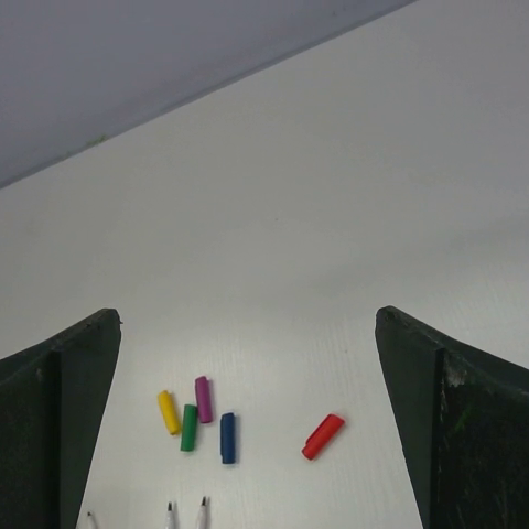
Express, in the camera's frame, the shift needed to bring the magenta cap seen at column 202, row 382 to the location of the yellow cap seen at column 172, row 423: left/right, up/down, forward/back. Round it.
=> 0.03 m left, 0.04 m down, 0.00 m back.
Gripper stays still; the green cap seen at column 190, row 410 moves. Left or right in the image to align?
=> Right.
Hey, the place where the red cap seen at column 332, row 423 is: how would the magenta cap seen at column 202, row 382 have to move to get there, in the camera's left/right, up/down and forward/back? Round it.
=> 0.11 m right, 0.02 m down, 0.07 m back.
